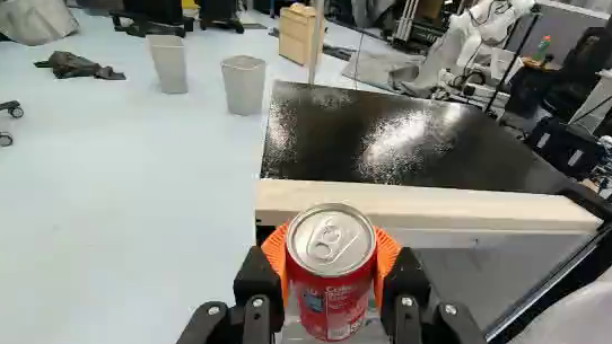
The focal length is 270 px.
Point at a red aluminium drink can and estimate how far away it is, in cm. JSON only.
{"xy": [330, 237], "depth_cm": 17.1}
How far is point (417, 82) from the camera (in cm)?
327.6
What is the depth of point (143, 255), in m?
1.039
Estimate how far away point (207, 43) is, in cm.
360.7
